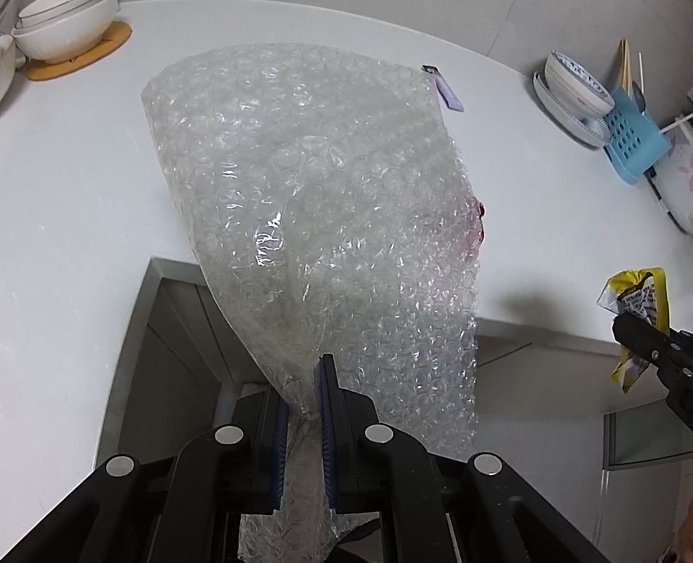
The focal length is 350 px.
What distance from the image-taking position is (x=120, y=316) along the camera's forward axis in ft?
0.695

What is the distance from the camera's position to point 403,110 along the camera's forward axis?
6.56 inches

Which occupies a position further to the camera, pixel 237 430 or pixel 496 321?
pixel 496 321

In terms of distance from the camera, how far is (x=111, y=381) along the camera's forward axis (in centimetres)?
19.2

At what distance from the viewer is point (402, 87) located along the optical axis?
0.560 ft

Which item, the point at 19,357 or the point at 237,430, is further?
the point at 19,357

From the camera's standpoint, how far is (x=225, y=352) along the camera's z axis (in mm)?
537

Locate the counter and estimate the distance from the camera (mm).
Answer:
(19,208), 220 mm

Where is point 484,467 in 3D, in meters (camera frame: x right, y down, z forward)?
(0.032, 0.041, 0.066)

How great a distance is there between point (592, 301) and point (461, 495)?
1.220 feet

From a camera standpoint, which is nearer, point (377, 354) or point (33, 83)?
point (377, 354)

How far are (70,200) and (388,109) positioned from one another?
10.90 inches

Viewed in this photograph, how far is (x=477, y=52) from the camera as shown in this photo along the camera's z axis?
544 millimetres

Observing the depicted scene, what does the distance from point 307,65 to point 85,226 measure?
0.718ft

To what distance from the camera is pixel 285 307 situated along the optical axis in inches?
5.32

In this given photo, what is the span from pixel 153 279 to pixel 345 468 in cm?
23.9

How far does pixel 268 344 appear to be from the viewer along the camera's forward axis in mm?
126

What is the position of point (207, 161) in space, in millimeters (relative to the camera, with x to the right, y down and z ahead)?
(-64, -57, 149)
